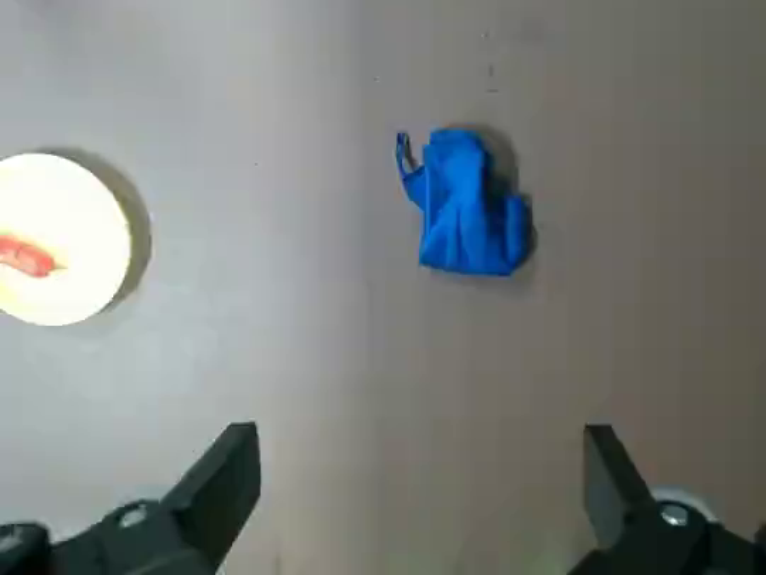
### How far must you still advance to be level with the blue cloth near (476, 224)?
394 millimetres

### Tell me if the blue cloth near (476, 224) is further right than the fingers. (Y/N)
Y

